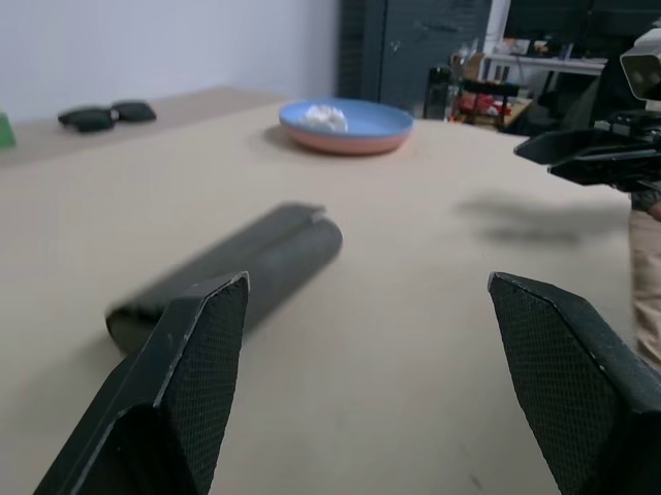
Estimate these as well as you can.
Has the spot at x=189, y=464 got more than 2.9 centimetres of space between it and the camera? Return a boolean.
True
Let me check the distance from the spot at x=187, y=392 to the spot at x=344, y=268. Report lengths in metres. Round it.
0.23 metres
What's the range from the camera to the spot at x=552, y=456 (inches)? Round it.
3 inches
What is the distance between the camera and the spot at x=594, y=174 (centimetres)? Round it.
33 centimetres
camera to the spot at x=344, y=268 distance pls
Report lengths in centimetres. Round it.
29 centimetres
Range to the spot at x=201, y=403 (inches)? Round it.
3 inches
